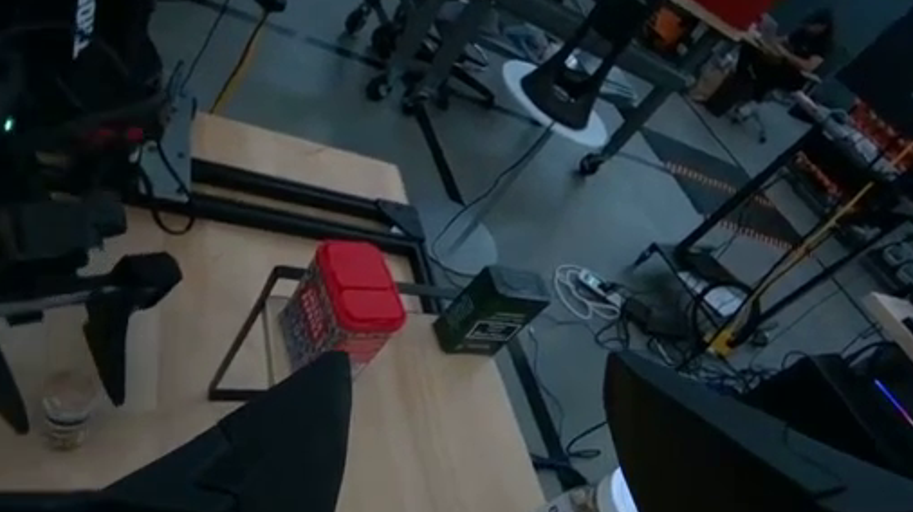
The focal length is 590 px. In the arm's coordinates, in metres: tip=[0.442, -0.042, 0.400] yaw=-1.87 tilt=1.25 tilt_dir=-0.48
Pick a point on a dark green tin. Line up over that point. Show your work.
Dark green tin: pixel (493, 309)
Going straight down, the gripper lands: below the image
Offset right in the image: about 0.146 m
Offset up in the image: about 0.247 m
Image right, in the arm's axes = (cos(yaw), sin(yaw)) = (cos(-1.87), sin(-1.87)) = (-0.295, -0.956)
Image up, in the arm's axes = (-sin(yaw), cos(yaw)) = (0.956, -0.295)
Move = offset right * image right + offset up * image up = 0.146 * (-0.295, -0.956) + 0.247 * (0.956, -0.295) = (0.193, -0.212) m
Goal = tip + move = (0.442, -0.042) + (0.193, -0.212) = (0.635, -0.254) m
Length of the move = sqrt(0.193^2 + (-0.212)^2) = 0.287 m
Already lined up (within 0.02 m)? 0.287 >= 0.02, so no
